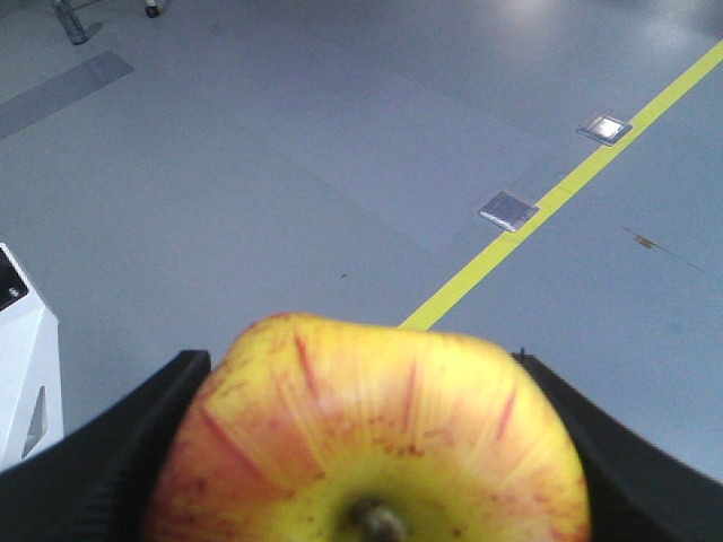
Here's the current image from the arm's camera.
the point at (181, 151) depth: 186.4 centimetres.
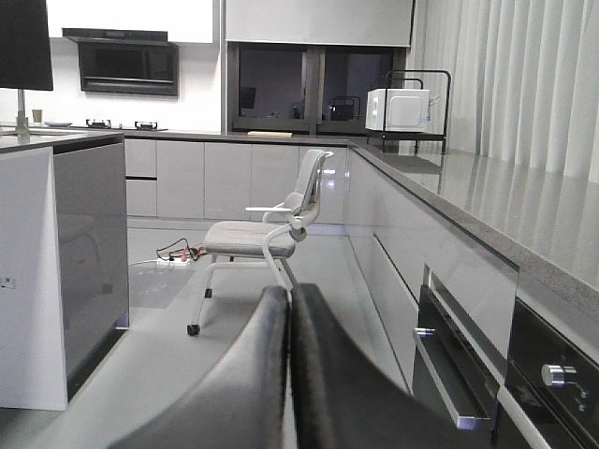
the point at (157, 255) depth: 322.4 centimetres.
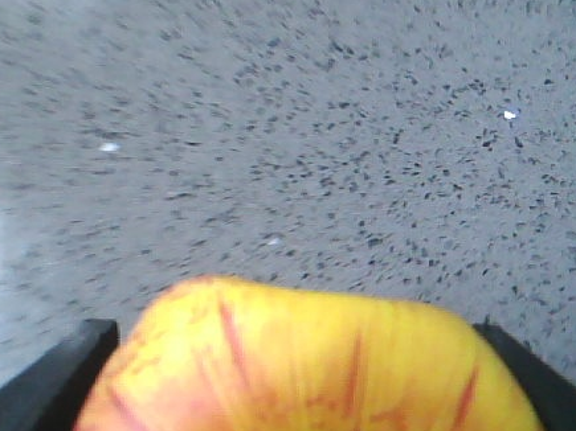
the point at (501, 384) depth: 8.6 centimetres.
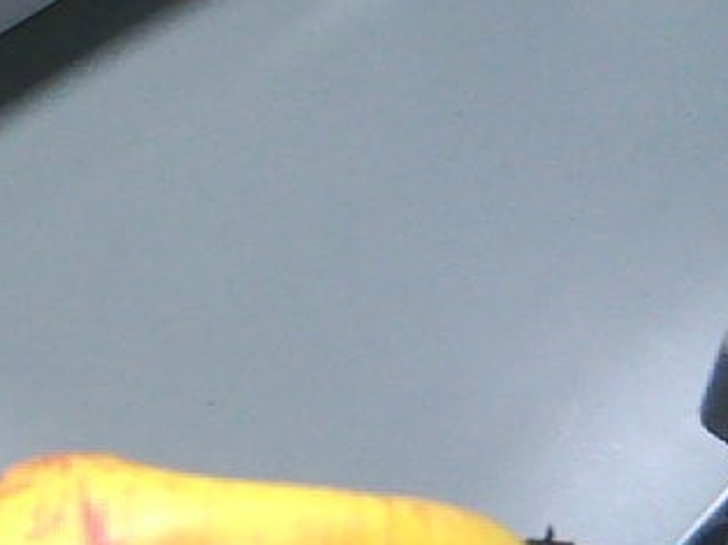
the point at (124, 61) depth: 188.0 centimetres.
